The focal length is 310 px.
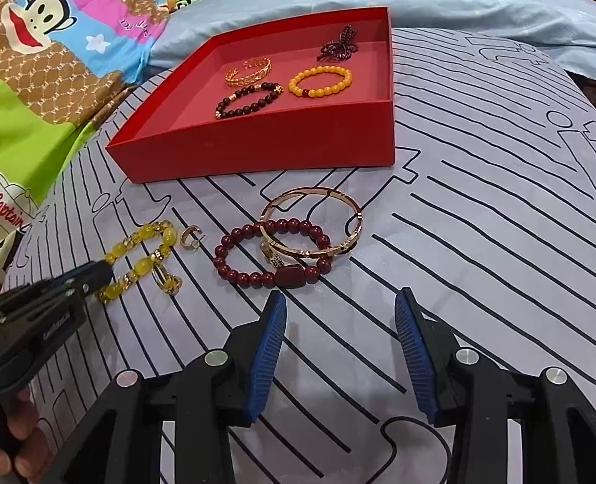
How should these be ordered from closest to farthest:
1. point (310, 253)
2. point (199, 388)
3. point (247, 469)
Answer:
1. point (199, 388)
2. point (247, 469)
3. point (310, 253)

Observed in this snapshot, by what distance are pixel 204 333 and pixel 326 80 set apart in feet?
0.84

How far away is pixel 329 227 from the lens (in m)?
0.18

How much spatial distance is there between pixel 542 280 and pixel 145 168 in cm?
30.0

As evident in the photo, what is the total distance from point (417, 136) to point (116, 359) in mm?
265

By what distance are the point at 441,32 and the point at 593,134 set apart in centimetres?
24.8

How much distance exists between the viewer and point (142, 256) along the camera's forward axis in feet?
0.70

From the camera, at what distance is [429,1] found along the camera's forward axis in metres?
0.34

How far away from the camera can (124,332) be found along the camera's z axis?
7.18 inches

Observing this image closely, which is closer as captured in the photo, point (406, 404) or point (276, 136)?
point (406, 404)

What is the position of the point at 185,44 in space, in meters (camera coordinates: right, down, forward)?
(-0.230, -0.368, 0.476)

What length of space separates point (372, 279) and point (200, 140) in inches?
5.84

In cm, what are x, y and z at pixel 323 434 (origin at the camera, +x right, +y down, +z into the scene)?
(0.9, 8.8, 12.2)

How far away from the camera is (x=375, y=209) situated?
18.0 cm

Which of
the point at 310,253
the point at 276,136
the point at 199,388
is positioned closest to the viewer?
the point at 199,388

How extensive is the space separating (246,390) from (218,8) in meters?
0.77

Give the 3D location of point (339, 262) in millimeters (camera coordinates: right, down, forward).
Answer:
(23, 12, 168)

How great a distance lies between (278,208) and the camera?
0.20 metres

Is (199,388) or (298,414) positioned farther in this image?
(298,414)

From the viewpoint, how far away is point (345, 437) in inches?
4.65

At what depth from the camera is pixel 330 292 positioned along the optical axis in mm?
160

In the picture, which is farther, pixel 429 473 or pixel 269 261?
pixel 269 261

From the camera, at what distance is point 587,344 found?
0.10m
